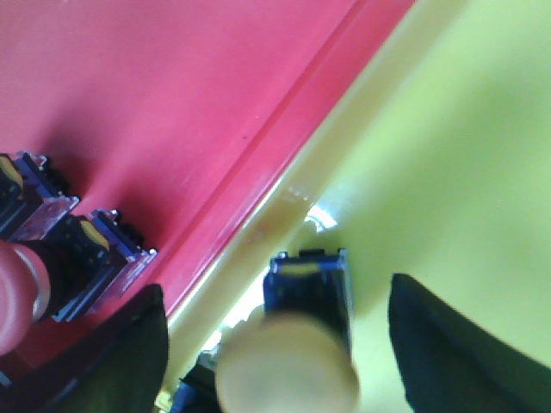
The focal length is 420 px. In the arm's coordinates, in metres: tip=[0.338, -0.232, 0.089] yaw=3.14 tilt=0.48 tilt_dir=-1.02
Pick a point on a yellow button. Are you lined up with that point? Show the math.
Yellow button: pixel (288, 371)
Spot straight below the gripper: (281, 311)
Offset right in the image ≈ 0.004 m
Offset up in the image ≈ -0.011 m
Image right, in the arm's axes = (cos(yaw), sin(yaw)) = (cos(3.14), sin(3.14)) = (-1.000, 0.002)
Image up, in the arm's axes = (-sin(yaw), cos(yaw)) = (-0.002, -1.000)
Move = offset right × image right + offset up × image up = 0.004 × (-1.000, 0.002) + (-0.011) × (-0.002, -1.000) = (-0.004, 0.011) m
Target = tip + move = (0.338, -0.232) + (-0.004, 0.011) = (0.334, -0.221) m
Distance to move = √((-0.004)² + 0.011²) = 0.012 m
Lined up (within 0.02 m)? 0.012 < 0.02, so yes
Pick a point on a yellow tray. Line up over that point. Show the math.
Yellow tray: pixel (448, 155)
Spot straight below the gripper: (281, 311)
Offset right in the image ≈ 0.052 m
Offset up in the image ≈ 0.048 m
Image right, in the arm's axes = (cos(yaw), sin(yaw)) = (cos(3.14), sin(3.14)) = (-1.000, 0.002)
Image up, in the arm's axes = (-sin(yaw), cos(yaw)) = (-0.002, -1.000)
Move = offset right × image right + offset up × image up = 0.052 × (-1.000, 0.002) + 0.048 × (-0.002, -1.000) = (-0.052, -0.048) m
Target = tip + move = (0.338, -0.232) + (-0.052, -0.048) = (0.286, -0.280) m
Distance to move = √((-0.052)² + (-0.048)²) = 0.071 m
Already lined up (within 0.02 m)? 0.071 ≥ 0.02, so no
